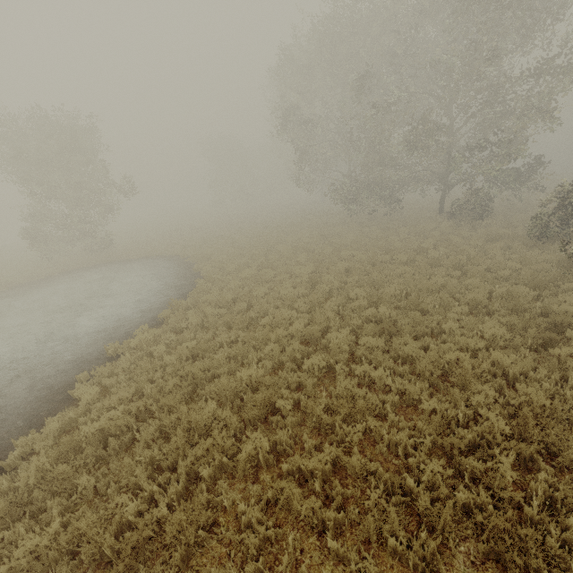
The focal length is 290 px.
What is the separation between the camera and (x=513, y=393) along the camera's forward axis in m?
5.57

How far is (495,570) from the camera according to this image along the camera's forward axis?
3.25 m

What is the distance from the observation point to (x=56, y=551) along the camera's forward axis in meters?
4.04

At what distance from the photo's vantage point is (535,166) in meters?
20.0

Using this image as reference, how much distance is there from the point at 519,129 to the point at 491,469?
80.3 feet

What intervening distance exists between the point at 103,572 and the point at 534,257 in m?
16.1

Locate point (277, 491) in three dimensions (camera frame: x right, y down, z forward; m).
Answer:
(-0.14, 3.31, 4.61)

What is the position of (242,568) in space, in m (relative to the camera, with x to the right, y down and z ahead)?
(-0.60, 3.79, 3.85)

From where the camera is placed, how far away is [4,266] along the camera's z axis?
81.5 ft

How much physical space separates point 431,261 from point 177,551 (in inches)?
510

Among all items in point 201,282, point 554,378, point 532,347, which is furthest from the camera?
point 201,282

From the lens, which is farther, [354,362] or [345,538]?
[354,362]

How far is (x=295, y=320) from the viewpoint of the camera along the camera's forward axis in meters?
9.39

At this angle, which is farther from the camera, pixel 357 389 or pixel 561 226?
pixel 561 226

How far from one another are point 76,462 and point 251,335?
4.87 meters

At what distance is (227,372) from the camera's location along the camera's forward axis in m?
7.71

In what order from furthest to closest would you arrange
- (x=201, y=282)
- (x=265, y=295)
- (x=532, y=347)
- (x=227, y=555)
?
(x=201, y=282) > (x=265, y=295) > (x=532, y=347) > (x=227, y=555)

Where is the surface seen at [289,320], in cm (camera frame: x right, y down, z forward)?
(11, 121, 1034)

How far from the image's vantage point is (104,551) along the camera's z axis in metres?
4.06

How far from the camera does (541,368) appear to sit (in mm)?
6230

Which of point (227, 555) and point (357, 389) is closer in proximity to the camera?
point (227, 555)
